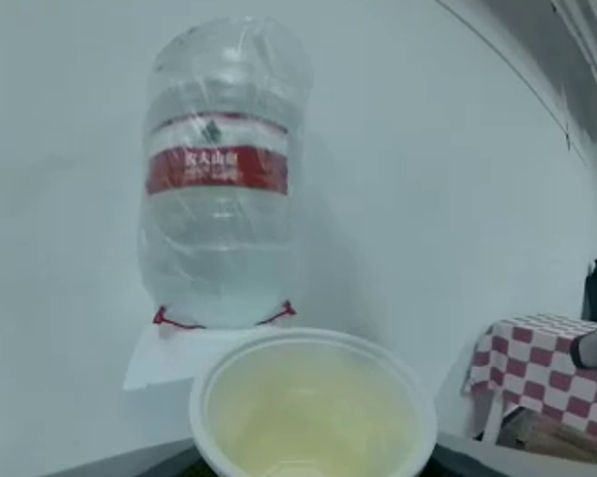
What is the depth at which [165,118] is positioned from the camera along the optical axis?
1.112 feet

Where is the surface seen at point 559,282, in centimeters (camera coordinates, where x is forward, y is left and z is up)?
(142.5, -178.7, -20.0)

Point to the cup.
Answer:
[312,430]

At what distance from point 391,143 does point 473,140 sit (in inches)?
17.93

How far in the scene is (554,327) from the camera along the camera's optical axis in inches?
30.42

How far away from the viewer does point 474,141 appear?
3.103 ft

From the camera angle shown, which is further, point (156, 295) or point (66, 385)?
point (66, 385)

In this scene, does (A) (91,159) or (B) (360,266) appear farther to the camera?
(B) (360,266)

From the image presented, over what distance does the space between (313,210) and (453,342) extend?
716 mm

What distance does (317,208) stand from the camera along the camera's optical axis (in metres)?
0.642

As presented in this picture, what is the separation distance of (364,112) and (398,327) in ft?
1.995

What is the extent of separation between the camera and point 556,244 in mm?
1374

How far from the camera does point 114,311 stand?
1.454 feet

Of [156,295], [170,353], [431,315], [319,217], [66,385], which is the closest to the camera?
[170,353]

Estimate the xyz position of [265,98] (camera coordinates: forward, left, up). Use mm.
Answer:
(358, 44, 187)

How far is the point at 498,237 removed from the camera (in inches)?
39.40

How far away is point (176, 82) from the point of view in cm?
33.7

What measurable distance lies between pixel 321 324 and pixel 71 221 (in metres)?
0.564
